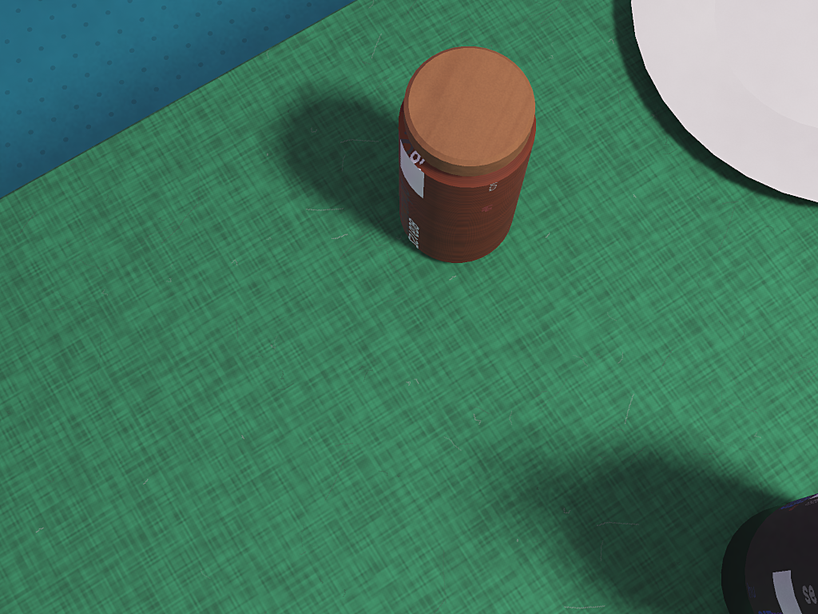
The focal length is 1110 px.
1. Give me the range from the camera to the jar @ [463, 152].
~46.5cm
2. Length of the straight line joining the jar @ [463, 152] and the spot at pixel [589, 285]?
~15.2cm
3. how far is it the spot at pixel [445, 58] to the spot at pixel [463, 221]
~8.2cm
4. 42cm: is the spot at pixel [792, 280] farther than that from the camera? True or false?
True
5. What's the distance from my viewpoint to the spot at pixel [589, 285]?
~58.7cm
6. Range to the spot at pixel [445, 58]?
~47.6cm
